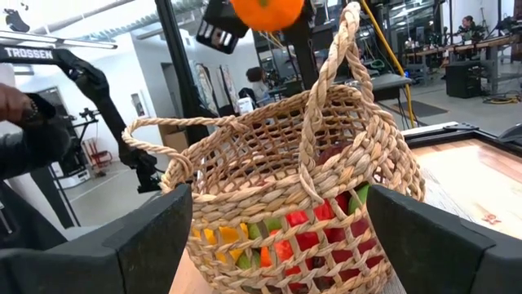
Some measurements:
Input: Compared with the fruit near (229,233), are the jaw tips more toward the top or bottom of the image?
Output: The jaw tips are closer to the top edge than the fruit near (229,233).
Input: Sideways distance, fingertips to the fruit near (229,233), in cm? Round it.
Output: About 4 cm to the left, I think.
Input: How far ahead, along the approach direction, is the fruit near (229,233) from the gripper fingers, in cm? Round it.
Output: 8 cm or so.
